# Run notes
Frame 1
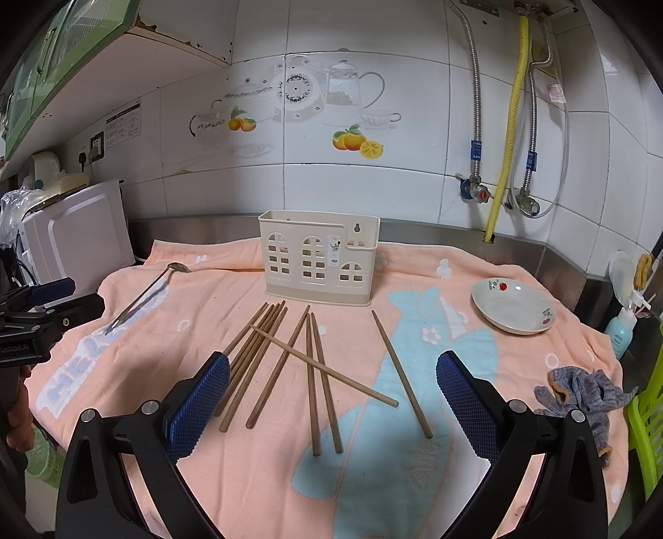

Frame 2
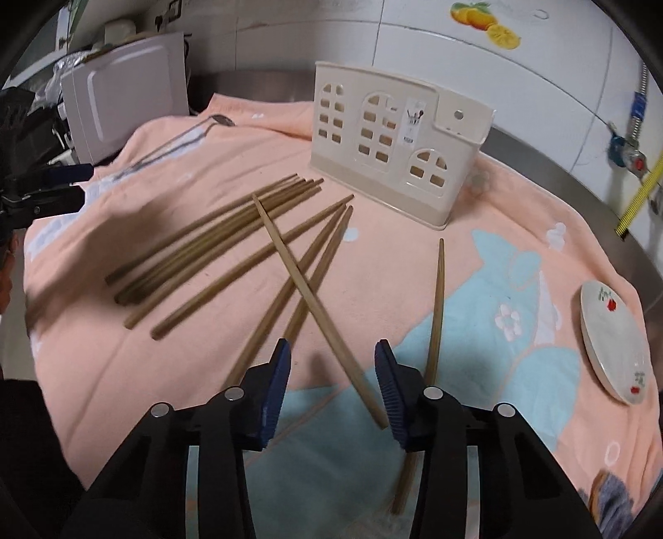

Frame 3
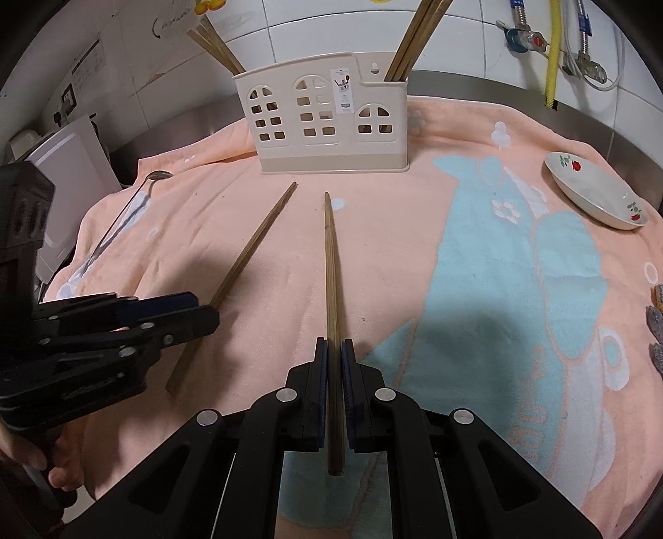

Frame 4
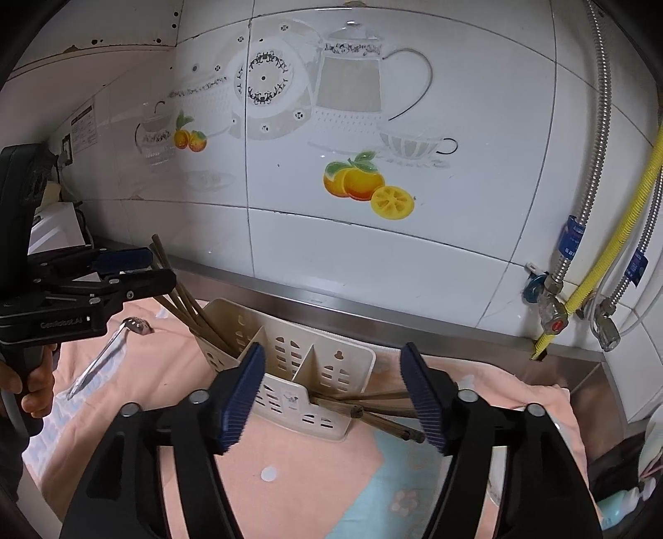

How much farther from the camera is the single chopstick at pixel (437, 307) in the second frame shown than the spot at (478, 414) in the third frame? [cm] 9.1 centimetres
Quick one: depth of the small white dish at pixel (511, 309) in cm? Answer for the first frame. 40.4 centimetres
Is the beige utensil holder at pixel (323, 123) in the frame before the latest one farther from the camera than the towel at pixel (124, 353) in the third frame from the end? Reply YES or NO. YES
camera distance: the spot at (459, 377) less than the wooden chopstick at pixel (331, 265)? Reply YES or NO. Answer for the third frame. YES
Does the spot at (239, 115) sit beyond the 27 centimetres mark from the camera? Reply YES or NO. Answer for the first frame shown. YES
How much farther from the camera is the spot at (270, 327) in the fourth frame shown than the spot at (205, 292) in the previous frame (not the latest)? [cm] 9.7 centimetres
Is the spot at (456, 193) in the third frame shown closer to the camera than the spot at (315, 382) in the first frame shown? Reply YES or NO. YES
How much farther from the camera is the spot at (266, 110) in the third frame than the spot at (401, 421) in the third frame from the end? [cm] 16.5 centimetres
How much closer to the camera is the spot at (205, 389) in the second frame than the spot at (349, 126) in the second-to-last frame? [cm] 10.2 centimetres
